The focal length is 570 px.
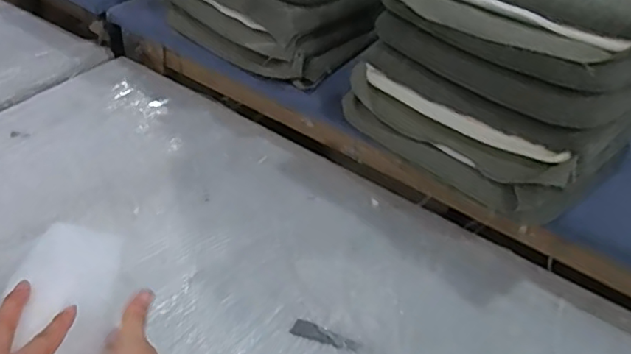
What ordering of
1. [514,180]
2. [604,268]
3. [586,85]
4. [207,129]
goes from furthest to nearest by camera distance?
[207,129] → [604,268] → [514,180] → [586,85]

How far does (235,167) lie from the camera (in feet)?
4.33

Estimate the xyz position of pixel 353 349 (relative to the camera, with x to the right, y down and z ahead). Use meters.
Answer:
(0.052, 0.284, 1.007)

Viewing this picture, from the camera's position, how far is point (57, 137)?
51.30 inches

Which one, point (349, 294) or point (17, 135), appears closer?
point (349, 294)

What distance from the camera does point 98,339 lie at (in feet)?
1.84

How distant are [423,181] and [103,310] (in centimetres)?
87.0

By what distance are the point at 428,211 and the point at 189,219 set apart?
522mm

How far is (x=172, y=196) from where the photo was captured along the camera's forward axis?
1218 mm

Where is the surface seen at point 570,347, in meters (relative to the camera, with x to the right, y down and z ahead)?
(0.417, 0.286, 1.128)

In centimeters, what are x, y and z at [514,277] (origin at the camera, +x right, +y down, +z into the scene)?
(36.3, 18.8, 122.6)

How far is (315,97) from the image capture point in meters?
1.39

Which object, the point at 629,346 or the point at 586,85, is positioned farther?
the point at 629,346

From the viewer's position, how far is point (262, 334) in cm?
101.7

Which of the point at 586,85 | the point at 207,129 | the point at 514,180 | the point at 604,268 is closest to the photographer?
the point at 586,85

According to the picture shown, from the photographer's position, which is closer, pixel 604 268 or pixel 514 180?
pixel 514 180

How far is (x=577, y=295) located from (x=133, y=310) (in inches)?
37.63

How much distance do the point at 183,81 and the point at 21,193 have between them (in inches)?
25.75

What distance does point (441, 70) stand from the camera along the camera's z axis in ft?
3.56

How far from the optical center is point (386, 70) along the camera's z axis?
1.19 m

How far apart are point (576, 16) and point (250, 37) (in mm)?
679

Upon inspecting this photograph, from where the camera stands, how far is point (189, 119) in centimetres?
143.2

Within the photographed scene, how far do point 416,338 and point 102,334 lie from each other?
62.2 cm
